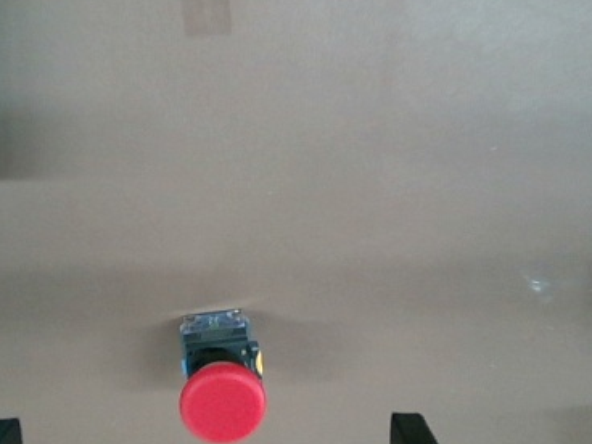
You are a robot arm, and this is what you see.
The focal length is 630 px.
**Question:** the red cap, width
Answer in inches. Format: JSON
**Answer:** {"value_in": 1.5}

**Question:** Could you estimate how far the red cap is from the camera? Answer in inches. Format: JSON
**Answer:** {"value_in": 10.9}

